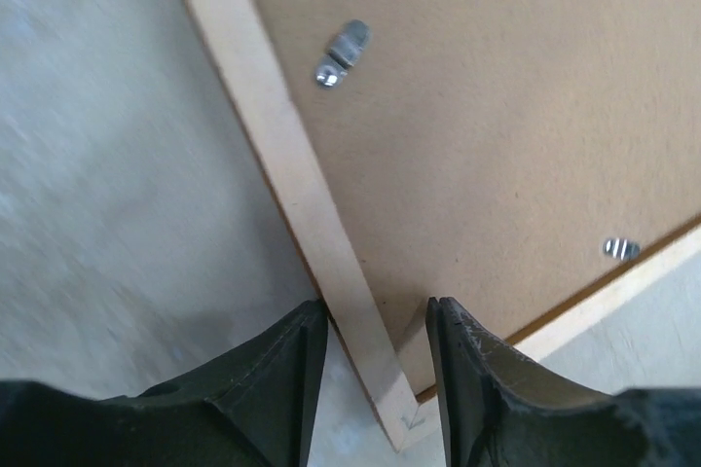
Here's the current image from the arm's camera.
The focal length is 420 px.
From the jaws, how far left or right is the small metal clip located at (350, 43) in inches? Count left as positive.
0.3
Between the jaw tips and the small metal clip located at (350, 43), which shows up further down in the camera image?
the jaw tips
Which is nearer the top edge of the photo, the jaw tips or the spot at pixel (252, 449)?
the jaw tips
